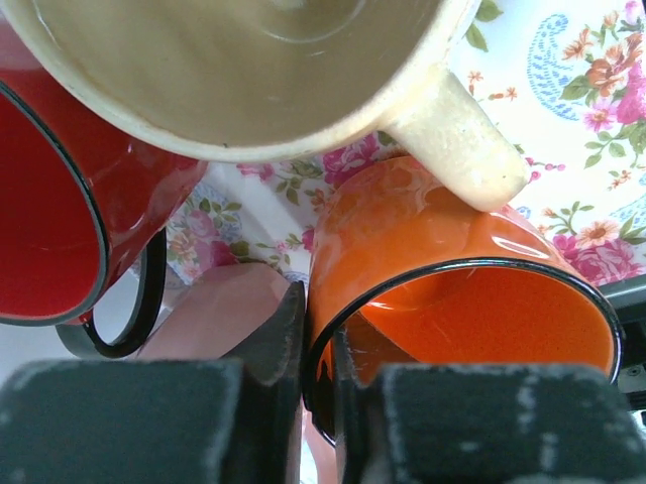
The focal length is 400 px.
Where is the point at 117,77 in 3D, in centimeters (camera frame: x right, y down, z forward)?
(-4.3, -3.4, 8.0)

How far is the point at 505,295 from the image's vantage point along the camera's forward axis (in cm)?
14.6

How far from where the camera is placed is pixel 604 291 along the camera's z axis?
0.200 meters

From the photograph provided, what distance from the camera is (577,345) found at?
116 millimetres

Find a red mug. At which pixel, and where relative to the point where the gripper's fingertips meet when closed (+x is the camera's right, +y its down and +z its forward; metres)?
(61,222), offset (-0.103, -0.027, 0.005)

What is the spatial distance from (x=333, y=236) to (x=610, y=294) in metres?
0.164

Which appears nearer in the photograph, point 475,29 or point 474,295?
point 475,29

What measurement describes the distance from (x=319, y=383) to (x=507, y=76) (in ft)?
0.421

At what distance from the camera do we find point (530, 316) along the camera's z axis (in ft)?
0.435

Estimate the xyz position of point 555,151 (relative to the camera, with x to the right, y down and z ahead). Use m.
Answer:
(0.093, -0.038, 0.159)

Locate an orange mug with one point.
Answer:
(444,272)

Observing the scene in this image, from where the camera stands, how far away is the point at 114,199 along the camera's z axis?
0.101 metres

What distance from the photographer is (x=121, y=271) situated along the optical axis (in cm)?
11.9

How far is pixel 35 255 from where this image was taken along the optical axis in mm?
140

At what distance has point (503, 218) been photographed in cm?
10.5

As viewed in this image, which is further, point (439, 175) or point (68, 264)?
point (68, 264)

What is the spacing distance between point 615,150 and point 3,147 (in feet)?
0.786

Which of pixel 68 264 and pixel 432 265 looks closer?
pixel 432 265

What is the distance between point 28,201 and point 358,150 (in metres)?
0.133
